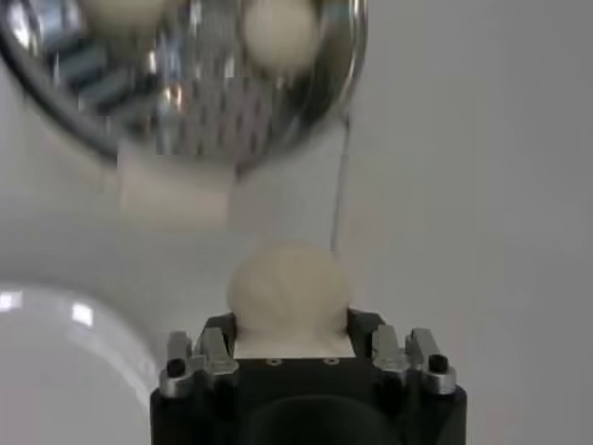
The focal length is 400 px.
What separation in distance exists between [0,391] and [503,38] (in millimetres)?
809

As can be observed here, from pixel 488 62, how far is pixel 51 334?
693 mm

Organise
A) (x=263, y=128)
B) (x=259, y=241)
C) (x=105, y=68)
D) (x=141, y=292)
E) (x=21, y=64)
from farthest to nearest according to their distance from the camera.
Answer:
(x=259, y=241) > (x=141, y=292) > (x=263, y=128) > (x=105, y=68) > (x=21, y=64)

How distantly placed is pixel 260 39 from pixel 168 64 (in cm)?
8.9

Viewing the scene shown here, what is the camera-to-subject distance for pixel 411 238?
1.876 ft

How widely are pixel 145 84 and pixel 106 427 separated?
359 millimetres

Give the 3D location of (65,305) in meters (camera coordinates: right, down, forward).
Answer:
(-0.240, 0.086, 0.398)

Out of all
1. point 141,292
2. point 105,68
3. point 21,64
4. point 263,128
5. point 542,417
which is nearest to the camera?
point 21,64

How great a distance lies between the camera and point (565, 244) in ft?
2.219

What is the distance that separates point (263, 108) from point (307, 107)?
44 millimetres

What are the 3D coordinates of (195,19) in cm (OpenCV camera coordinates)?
(-8.9, -17.7, 34.6)

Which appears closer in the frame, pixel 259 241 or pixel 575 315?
pixel 259 241

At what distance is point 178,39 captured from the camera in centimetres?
33.7

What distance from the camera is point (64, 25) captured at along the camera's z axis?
0.288 meters

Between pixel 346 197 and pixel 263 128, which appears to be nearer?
pixel 263 128

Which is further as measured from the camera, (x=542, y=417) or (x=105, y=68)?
(x=542, y=417)

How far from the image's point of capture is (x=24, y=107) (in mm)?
392

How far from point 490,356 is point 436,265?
175mm

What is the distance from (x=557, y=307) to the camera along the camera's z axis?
67.7cm

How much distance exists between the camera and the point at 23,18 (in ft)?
0.897

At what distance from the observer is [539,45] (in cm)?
67.2

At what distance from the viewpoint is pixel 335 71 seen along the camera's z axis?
353 mm

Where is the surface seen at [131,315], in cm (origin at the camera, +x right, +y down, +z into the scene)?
(-18.6, 10.4, 43.4)
